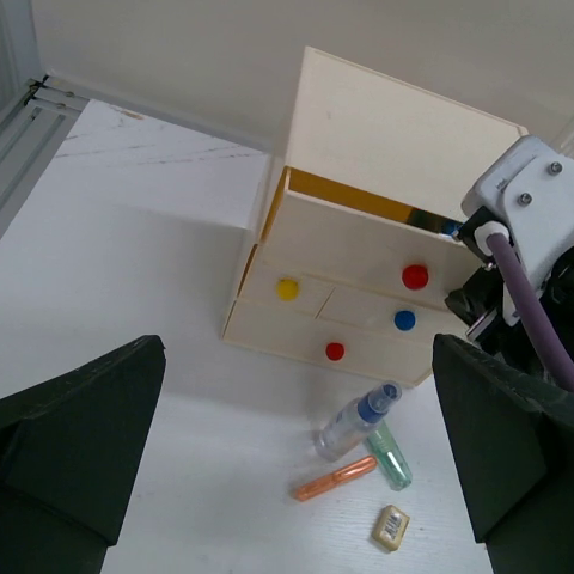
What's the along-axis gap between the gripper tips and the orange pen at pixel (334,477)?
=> 6 cm
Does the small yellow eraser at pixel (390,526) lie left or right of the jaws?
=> right
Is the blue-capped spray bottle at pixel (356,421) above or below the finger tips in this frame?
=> below
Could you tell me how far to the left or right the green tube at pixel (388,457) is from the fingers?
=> 8 cm right
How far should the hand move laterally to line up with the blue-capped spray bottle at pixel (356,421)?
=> 4 cm right
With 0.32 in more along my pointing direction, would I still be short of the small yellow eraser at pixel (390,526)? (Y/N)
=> Y
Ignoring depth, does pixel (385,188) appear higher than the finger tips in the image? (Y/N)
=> Y
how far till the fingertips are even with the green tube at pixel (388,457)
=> 8 cm
